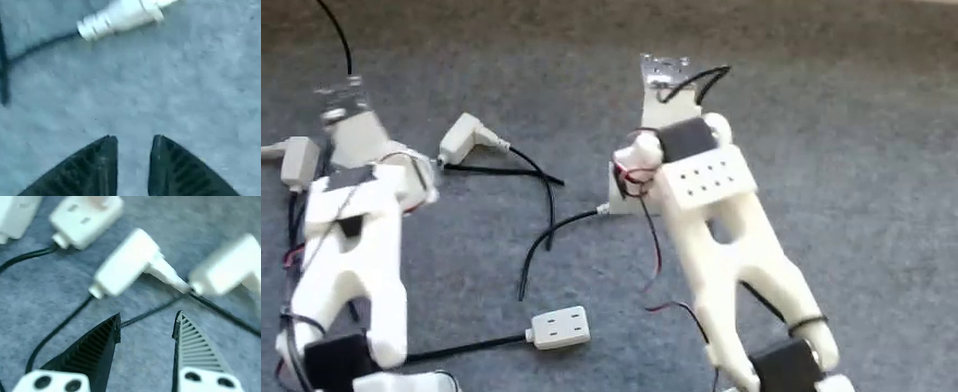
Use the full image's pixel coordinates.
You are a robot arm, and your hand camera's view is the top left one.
Q1. The small white plug seen at (137, 7) — depth?
A1. 7.2 inches or so.

Q2. how far away is the spot at pixel (244, 49) from the camera in this shot
A2. Approximately 7.5 inches.

Q3. Along the viewing direction, how far away is the spot at pixel (171, 33)?
A3. 7.6 inches, roughly.

Q4. The spot at pixel (174, 167) is how far from the camera?
A4. Roughly 4.4 inches.

